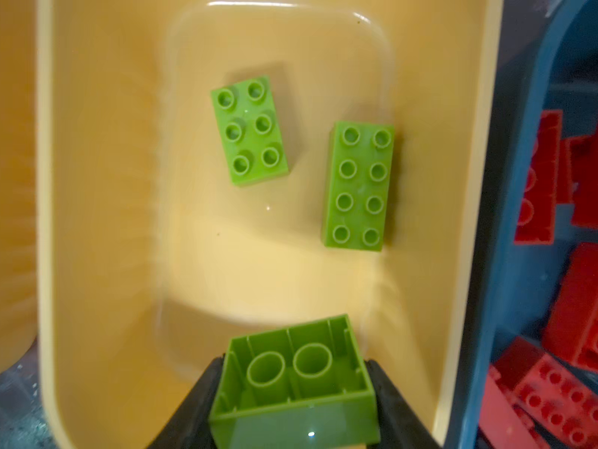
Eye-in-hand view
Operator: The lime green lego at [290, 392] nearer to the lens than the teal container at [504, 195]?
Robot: yes
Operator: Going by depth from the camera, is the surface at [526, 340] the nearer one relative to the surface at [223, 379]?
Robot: no
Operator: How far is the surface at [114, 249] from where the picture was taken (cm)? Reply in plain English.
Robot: The surface at [114, 249] lies at roughly 12.7 cm from the camera.
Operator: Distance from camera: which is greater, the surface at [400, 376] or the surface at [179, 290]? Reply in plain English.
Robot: Of the two, the surface at [400, 376] and the surface at [179, 290], the farther is the surface at [179, 290].
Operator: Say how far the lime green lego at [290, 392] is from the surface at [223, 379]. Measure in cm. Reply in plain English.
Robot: The estimated distance from the surface at [223, 379] to the lime green lego at [290, 392] is 2.0 cm.
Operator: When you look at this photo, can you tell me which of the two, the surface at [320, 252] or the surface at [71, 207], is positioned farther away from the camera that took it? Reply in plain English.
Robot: Seen from the camera, of the surface at [320, 252] and the surface at [71, 207] the further one is the surface at [320, 252].
